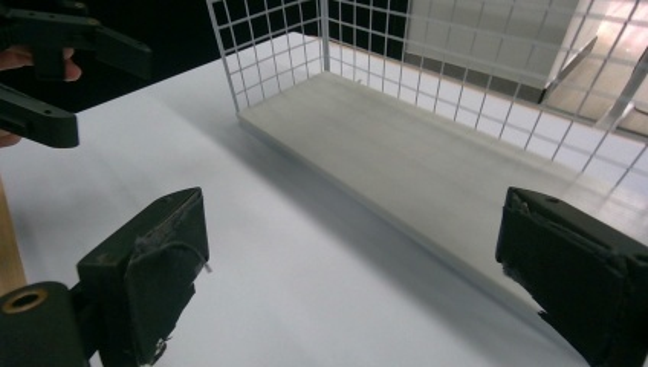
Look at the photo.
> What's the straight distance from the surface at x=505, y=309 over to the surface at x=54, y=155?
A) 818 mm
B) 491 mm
B) 491 mm
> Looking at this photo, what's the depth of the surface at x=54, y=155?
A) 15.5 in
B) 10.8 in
A) 15.5 in
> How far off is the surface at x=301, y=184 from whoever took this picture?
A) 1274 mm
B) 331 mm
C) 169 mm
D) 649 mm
B) 331 mm
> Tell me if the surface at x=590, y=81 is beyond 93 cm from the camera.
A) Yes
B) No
A) Yes
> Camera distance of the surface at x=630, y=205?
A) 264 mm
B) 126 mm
A) 264 mm
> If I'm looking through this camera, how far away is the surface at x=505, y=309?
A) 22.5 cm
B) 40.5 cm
A) 22.5 cm
